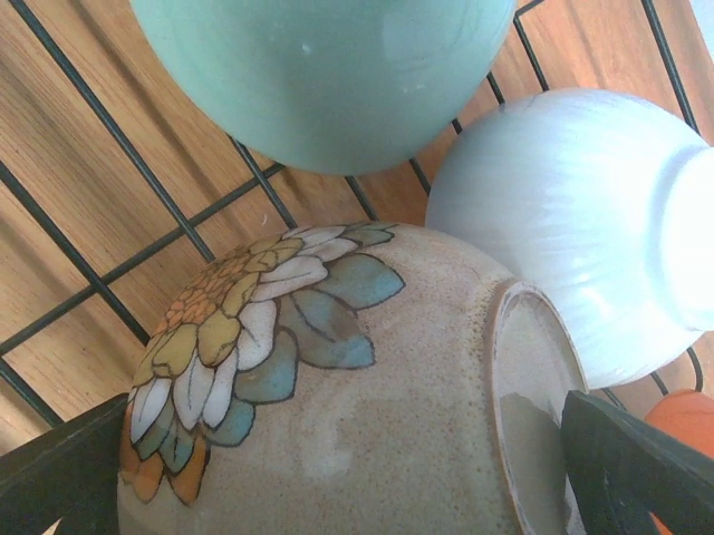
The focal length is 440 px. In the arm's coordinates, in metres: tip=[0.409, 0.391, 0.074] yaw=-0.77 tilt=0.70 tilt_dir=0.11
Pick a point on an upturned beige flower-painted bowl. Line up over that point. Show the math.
Upturned beige flower-painted bowl: pixel (369, 379)
Where the gripper would land: (356, 419)
Gap right in the picture ≈ -0.011 m, after correcting for the viewing angle (in raw pixels, the point is right of the landing spot)
Gap up in the picture ≈ 0.014 m
Picture right, in the arm's axes = (cos(yaw), sin(yaw)) = (cos(-0.77), sin(-0.77)) = (0.718, -0.696)
Picture up, in the arm's axes = (-sin(yaw), cos(yaw)) = (0.696, 0.718)
Move = gap right * picture right + gap up * picture up = -0.011 * (0.718, -0.696) + 0.014 * (0.696, 0.718) = (0.002, 0.018) m
Target = tip + move = (0.409, 0.391) + (0.002, 0.018) = (0.411, 0.409) m
Distance to move = sqrt(0.002^2 + 0.018^2) = 0.018 m
Lined up before the move (within 0.02 m)? 0.018 < 0.02, so yes
